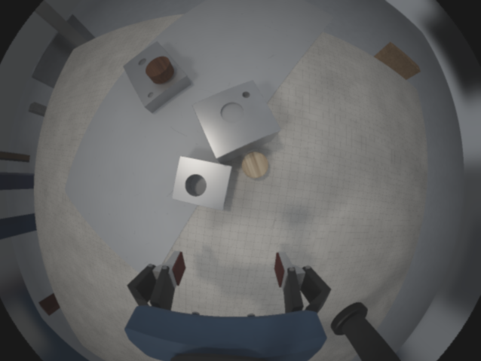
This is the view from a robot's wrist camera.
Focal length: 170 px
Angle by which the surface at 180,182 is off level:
0°
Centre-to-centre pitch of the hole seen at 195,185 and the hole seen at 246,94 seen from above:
11.3 centimeters
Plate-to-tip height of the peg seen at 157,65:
2.1 centimeters
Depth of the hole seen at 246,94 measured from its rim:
0.8 centimeters
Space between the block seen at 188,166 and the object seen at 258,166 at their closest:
1.2 centimeters
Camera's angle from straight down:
1°
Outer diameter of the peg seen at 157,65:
3.7 centimeters
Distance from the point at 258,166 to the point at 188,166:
8.2 centimeters
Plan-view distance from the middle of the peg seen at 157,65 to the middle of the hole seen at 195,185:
17.1 centimeters
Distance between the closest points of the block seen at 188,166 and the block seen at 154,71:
9.4 centimeters
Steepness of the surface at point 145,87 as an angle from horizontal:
0°
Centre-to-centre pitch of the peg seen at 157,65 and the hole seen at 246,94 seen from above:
13.4 centimeters
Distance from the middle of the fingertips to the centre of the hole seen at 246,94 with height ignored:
17.6 centimeters
